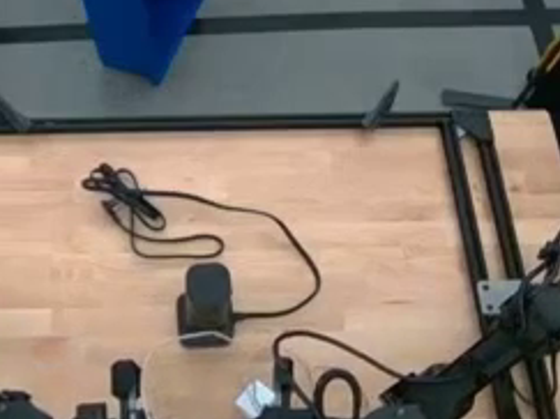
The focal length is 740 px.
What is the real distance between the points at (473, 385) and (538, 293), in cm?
12.0
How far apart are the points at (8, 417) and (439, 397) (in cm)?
44.6
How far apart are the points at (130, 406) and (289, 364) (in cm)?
18.5
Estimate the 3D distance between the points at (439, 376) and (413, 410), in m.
0.073
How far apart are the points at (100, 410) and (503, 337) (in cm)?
40.6
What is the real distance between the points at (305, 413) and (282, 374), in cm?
7.5
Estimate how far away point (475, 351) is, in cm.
73.0
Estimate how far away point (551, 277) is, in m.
0.682
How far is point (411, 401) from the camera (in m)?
0.784
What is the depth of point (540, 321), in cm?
67.8
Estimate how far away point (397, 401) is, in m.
0.769
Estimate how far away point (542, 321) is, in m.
0.677
